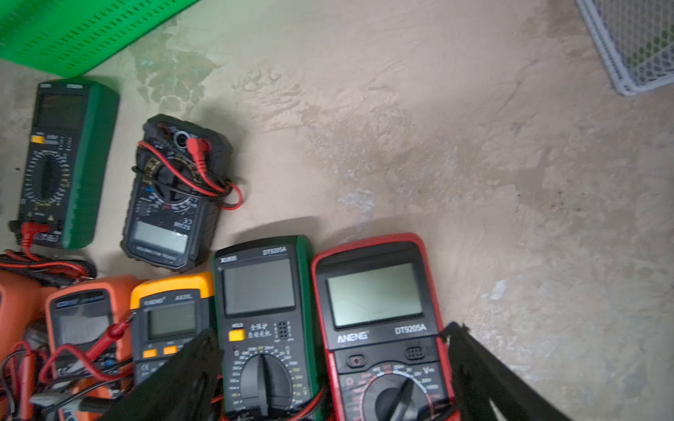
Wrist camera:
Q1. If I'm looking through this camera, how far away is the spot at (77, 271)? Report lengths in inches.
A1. 10.2 in or so.

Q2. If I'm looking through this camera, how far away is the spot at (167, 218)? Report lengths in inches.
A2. 8.1 in or so.

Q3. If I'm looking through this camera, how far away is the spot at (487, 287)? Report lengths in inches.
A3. 7.3 in or so.

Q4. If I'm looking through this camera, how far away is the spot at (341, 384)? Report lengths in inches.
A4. 6.7 in or so.

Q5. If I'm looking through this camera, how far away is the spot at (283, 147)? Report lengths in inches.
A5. 9.0 in or so.

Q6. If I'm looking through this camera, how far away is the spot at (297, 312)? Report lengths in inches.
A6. 7.2 in or so.

